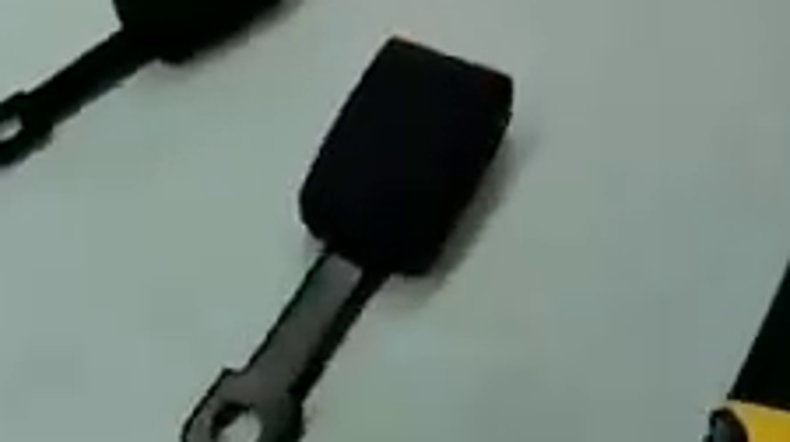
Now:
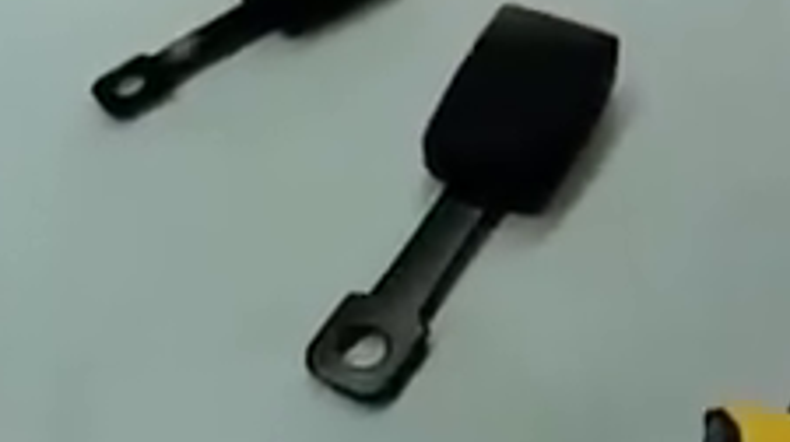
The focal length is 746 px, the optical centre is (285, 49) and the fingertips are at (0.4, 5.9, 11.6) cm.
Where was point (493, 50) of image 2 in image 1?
[375, 94]
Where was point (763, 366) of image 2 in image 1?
[662, 424]
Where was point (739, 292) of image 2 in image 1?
[638, 347]
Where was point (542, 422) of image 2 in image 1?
out of view
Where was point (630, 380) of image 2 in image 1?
out of view
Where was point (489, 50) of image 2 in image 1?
[371, 94]
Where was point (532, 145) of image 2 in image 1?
[413, 204]
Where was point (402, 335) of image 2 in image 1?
[275, 414]
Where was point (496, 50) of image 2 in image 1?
[378, 94]
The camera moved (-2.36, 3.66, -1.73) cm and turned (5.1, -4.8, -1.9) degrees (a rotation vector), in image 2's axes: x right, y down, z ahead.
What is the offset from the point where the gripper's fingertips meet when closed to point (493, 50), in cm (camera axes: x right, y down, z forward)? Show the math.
Same point in image 1: (375, 94)
Lens distortion: small
Corrected for the turn = (375, 94) rotated by (-5.1, 4.8, 1.9) degrees = (438, 166)
Shift in y = 166 − 50 = 116 px
Pixels from centre = 166 − 49 = 117 px
Depth = (focal length × move down − pixels from centre × move ahead) / shift = (746 × 3.66 − 117 × (-1.73)) / 116 = (2730.36 − (-202.41)) / 116 = 2932.77 / 116 = 25.3 cm
Right of the camera = (x − centre x) × depth / focal length = (493 − 285) × 25.3 / 746 = 7.1 cm
Down from the camera = (y − centre y) × depth / focal length = (50 − 49) × 25.3 / 746 = 0.0 cm
Offset = (right, down, depth) − fingertips = (7.1, 0.0, 25.3) − (0.4, 5.9, 11.6) = (6.7, -5.9, 13.7) cm
Is that point where the fingertips would close? no
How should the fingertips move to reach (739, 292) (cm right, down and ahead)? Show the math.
Same point in image 1: (638, 347)
Lens distortion: large, but it has little effect on this depth
Corrected for the turn = (638, 347) rotated by (-5.1, 4.8, 1.9) degrees = (723, 457)
Shift in y = 457 − 292 = 165 px
Pixels from centre = 457 − 49 = 408 px
Depth = (focal length × move down − pixels from centre × move ahead) / shift = (746 × 3.66 − 408 × (-1.73)) / 165 = (2730.36 − (-705.84)) / 165 = 3436.2 / 165 = 20.8 cm
Right of the camera ≈ 15.3 cm
Down from the camera ≈ 8.2 cm
Offset = (right, down, depth) − fingertips = (15.3, 8.2, 20.8) − (0.4, 5.9, 11.6) = (14.9, 2.3, 9.2) cm
Is that point where the fingertips would close? no
